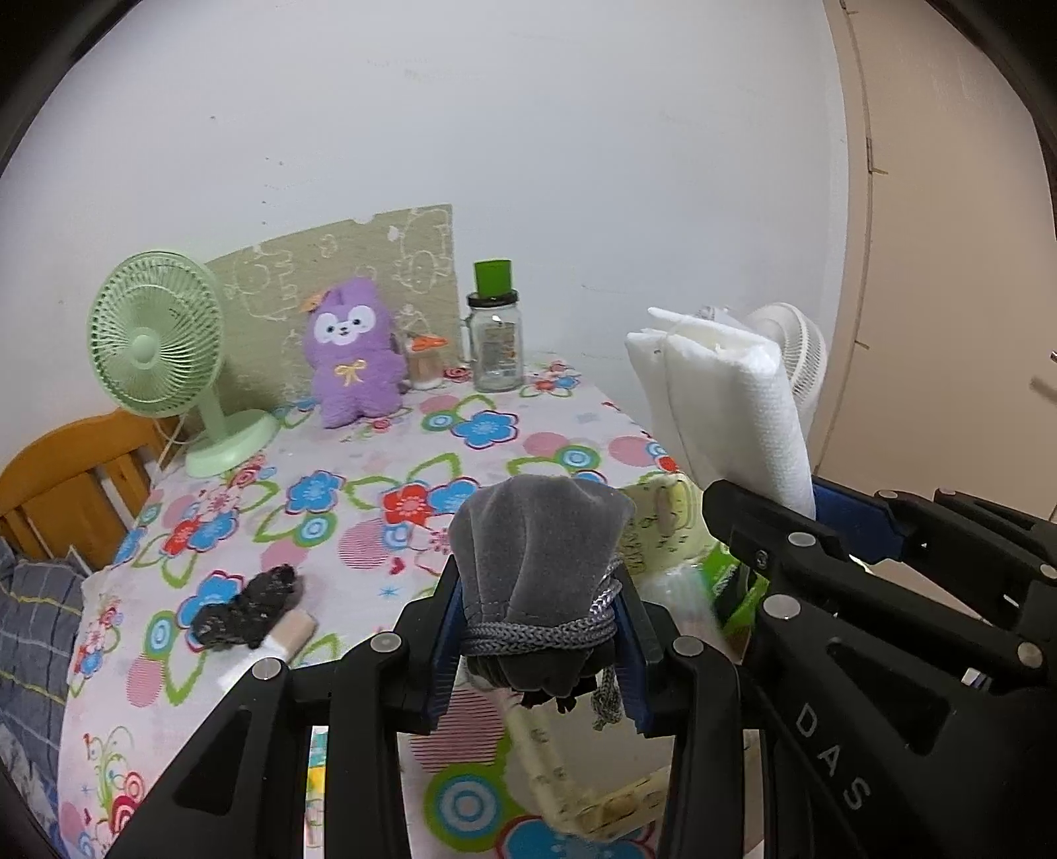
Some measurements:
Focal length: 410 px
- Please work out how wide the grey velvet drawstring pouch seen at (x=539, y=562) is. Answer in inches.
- 1.5 in.
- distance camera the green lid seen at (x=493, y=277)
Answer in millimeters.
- 500 mm.
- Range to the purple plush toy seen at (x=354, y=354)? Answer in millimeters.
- 504 mm.
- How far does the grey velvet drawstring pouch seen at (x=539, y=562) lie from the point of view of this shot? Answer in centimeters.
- 8.4 cm.
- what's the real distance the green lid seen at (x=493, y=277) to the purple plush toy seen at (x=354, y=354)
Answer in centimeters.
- 21.5 cm.
